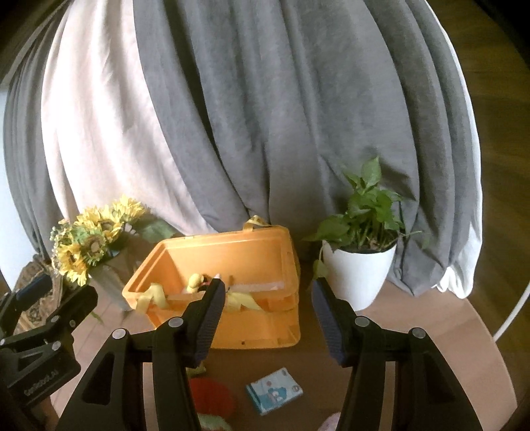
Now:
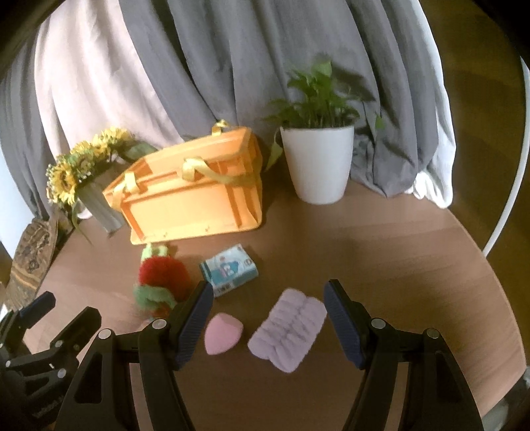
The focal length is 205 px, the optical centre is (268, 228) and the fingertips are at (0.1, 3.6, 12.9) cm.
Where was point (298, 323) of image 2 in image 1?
out of view
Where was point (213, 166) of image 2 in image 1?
[262, 304]
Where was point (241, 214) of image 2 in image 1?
[281, 333]
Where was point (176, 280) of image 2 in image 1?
[225, 407]
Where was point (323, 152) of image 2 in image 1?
[366, 271]
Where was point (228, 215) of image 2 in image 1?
[267, 333]
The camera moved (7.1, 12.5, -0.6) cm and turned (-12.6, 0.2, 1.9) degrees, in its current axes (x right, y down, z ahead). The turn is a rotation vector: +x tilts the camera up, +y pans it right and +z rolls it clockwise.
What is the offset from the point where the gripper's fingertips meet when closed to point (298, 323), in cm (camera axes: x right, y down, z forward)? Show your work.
Match in image 1: out of view, so can't triangulate
Estimated depth ≈ 18.6 cm
Right of the camera ≈ 3.0 cm
Down from the camera ≈ 9.4 cm
Offset = (right, down, depth) − fingertips = (3.0, 9.4, 18.6) − (0.1, 3.6, 12.9) = (2.9, 5.8, 5.7) cm
Between the fingers? no
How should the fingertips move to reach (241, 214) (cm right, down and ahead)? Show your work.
Match in image 1: (281, 333)
Lens distortion: too large to triangulate
Estimated depth ≈ 34.5 cm
Right of the camera = (x − centre x) × depth / focal length = (241 − 268) × 34.5 / 205 = -4.5 cm
Down from the camera = (y − centre y) × depth / focal length = (214 − 228) × 34.5 / 205 = -2.4 cm
Offset = (right, down, depth) − fingertips = (-4.5, -2.4, 34.5) − (0.1, 3.6, 12.9) = (-4.6, -6.0, 21.6) cm
Between the fingers? no
